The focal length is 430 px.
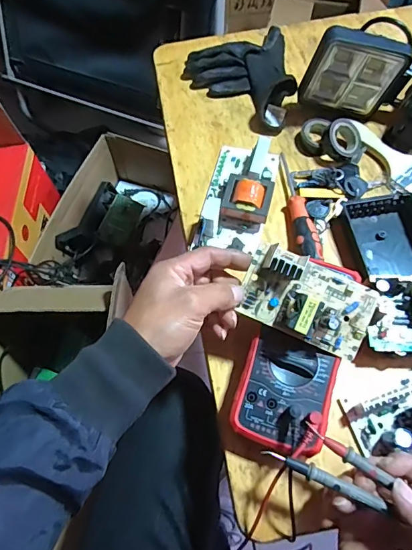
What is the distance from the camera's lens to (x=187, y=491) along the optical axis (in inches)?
18.96

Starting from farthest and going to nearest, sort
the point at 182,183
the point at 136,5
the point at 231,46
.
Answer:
the point at 136,5
the point at 231,46
the point at 182,183

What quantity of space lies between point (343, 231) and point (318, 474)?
27.5 centimetres

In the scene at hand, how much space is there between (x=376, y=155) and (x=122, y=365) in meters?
0.415

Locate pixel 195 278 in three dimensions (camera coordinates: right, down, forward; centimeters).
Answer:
(-1.0, 0.3, 39.7)

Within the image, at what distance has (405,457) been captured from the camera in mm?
353

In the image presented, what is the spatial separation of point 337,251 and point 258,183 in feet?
0.402

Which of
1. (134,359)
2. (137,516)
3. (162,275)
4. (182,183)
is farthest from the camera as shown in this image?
(182,183)

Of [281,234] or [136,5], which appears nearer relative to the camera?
[281,234]

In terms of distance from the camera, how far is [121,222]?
1084 mm

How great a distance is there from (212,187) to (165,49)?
27.6 cm

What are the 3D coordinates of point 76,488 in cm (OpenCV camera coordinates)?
(-9.3, 15.2, 30.7)

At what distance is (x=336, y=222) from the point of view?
0.506 metres

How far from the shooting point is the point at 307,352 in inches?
16.00

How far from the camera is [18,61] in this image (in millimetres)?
1069

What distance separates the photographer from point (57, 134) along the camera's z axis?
4.060ft

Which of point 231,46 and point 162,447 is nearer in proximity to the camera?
point 162,447

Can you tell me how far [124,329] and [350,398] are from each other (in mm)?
236

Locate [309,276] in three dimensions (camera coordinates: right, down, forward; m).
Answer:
(0.096, 0.001, 0.398)

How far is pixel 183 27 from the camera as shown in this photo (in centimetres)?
82.0

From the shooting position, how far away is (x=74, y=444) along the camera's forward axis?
11.84 inches

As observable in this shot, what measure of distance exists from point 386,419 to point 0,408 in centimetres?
34.1
